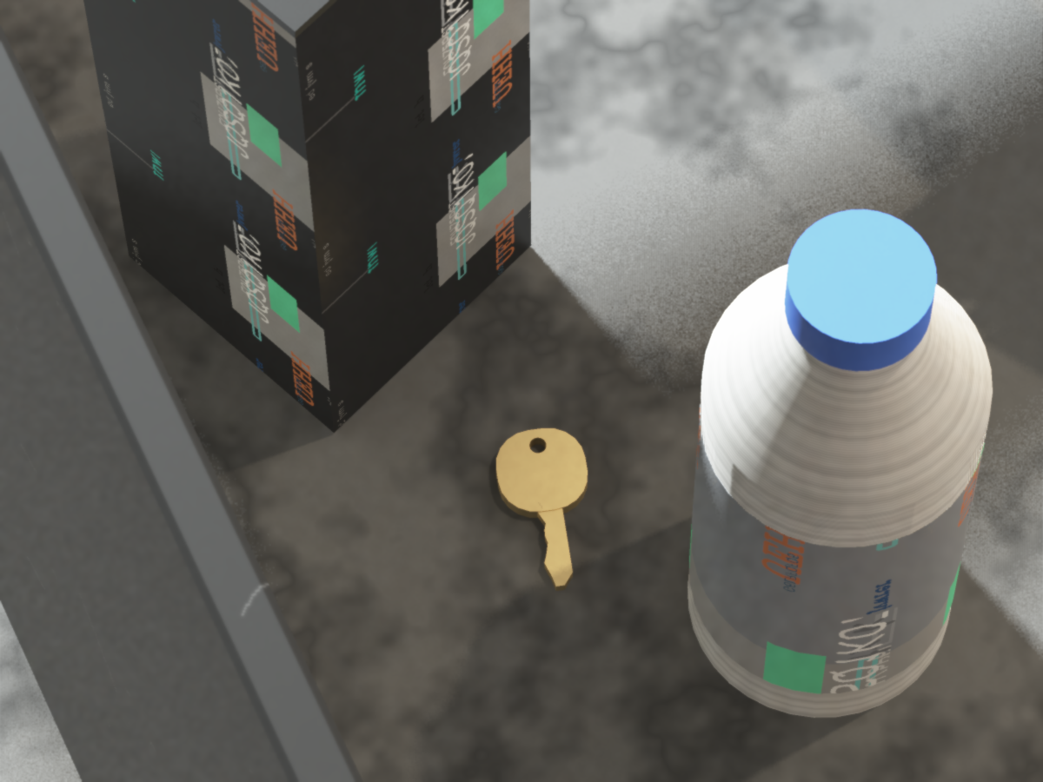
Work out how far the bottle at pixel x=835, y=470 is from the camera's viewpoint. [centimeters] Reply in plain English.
In camera coordinates, the bottle at pixel x=835, y=470 has a depth of 96.5 cm.
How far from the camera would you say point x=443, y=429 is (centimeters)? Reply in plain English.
The camera is separated from point x=443, y=429 by 110.7 cm.
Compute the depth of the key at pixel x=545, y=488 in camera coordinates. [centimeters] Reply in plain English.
From the lens, the key at pixel x=545, y=488 is about 109.6 cm away.
